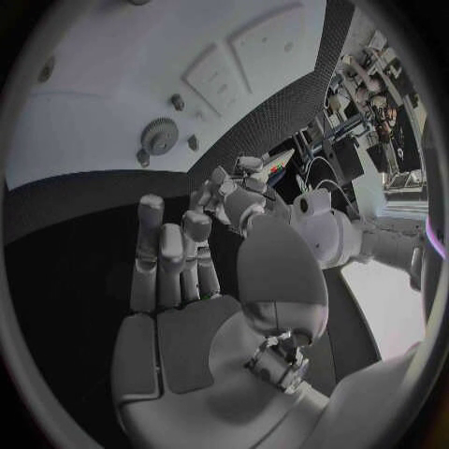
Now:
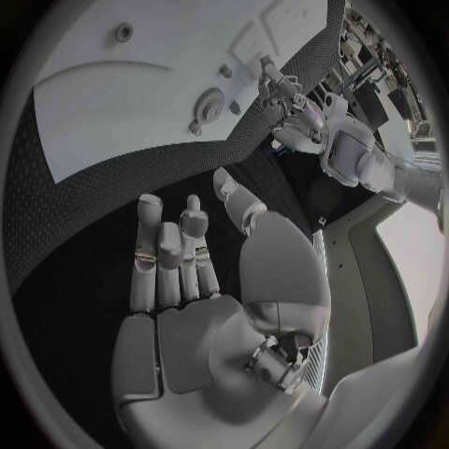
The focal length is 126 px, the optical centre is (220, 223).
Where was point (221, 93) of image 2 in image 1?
[173, 124]
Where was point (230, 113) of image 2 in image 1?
[187, 148]
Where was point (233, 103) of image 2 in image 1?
[192, 137]
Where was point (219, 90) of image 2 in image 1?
[171, 121]
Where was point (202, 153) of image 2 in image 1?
[159, 182]
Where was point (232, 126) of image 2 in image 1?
[193, 160]
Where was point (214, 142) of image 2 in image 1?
[173, 173]
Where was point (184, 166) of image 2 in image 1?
[139, 191]
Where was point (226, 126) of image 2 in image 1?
[186, 159]
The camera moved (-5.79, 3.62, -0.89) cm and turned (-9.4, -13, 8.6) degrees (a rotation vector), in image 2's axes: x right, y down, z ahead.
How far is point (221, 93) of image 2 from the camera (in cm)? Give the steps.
Match in image 1: (173, 124)
Lens distortion: too large to triangulate
Depth by eye ≈ 16.7 cm
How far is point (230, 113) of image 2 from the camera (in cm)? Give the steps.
Match in image 1: (187, 148)
Lens distortion: too large to triangulate
Depth by eye ≈ 25.0 cm
